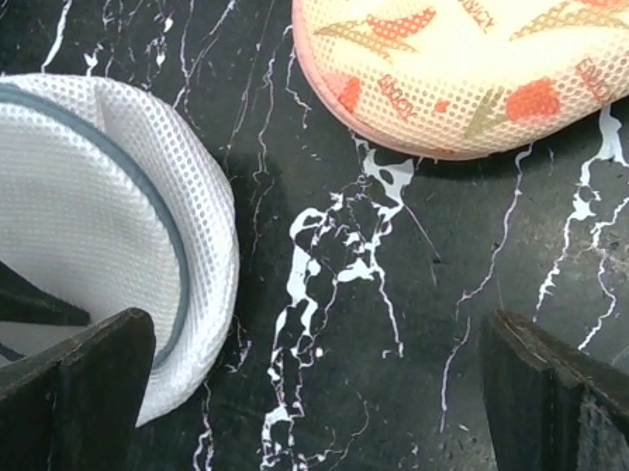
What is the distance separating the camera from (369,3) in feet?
0.87

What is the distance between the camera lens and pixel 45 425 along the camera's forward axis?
95 millimetres

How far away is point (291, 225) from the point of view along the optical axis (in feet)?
1.06

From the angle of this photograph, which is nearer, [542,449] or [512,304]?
[542,449]

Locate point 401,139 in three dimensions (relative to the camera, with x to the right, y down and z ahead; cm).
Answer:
(3.8, -4.1, 26.0)

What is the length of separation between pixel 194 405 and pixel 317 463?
0.08m

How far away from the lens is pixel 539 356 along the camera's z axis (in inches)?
4.20

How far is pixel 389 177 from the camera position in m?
0.30

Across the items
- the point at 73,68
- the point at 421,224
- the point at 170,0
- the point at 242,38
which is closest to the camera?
the point at 421,224

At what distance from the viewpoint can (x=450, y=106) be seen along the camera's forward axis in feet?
0.81

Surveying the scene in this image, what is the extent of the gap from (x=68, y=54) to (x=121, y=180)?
18.5 centimetres

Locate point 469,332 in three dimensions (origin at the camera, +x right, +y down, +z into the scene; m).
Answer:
(0.071, 0.045, 0.276)

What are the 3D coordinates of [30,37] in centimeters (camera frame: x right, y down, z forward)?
(-19.5, -13.6, 43.2)

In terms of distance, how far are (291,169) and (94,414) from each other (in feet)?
0.74

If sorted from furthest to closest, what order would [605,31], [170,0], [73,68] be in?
[73,68]
[170,0]
[605,31]

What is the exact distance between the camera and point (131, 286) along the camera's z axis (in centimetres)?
30.4

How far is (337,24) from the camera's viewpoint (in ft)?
0.88

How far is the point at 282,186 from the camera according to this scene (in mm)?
329

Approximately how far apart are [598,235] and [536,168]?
4.1 cm

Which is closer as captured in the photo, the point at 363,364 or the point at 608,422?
the point at 608,422

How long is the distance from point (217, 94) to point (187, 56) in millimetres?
35

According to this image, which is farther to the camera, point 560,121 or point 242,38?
point 242,38

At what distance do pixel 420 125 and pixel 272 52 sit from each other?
126 mm
